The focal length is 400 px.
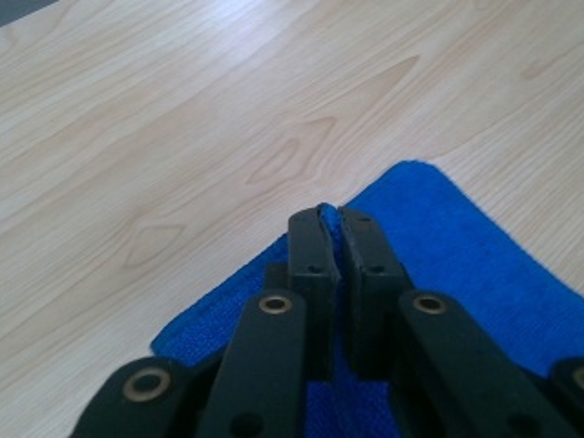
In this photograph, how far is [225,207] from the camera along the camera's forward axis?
0.191 meters

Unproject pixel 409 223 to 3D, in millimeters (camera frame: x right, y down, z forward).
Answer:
(55, 2, 186)

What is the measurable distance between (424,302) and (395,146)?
14.7cm

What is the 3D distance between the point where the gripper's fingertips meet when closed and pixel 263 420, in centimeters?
6.9

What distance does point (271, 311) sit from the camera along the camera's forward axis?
0.072m

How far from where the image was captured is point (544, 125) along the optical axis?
218 millimetres

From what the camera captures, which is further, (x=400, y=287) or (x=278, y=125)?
(x=278, y=125)

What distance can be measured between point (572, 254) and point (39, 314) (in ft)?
0.789

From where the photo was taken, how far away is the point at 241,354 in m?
0.060

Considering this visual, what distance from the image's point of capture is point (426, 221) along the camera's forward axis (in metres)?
0.187

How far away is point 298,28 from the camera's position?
0.812 ft

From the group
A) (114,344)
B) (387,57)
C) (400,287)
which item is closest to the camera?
(400,287)

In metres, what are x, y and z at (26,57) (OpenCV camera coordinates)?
(-0.158, -0.096, 0.232)

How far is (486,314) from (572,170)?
98mm

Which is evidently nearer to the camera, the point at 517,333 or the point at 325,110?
the point at 517,333

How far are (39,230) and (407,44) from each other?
0.750 ft

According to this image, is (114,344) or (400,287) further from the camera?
(114,344)

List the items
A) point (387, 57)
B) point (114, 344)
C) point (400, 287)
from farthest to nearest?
point (387, 57) → point (114, 344) → point (400, 287)

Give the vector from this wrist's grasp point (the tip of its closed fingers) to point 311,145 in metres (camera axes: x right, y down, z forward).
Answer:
(0.001, -0.046, 0.095)

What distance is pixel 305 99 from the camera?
0.729 ft

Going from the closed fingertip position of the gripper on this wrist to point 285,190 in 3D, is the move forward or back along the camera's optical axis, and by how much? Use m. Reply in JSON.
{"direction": "forward", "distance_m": 0.082}

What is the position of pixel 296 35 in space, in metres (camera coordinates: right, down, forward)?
(0.003, -0.113, 0.244)

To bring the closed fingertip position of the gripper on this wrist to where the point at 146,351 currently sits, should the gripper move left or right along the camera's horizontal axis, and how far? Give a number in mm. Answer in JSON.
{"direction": "left", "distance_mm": 68}

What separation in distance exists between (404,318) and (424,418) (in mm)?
17

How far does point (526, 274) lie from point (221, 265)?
13.6cm

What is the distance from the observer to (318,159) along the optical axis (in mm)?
204

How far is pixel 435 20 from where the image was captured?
9.96 inches
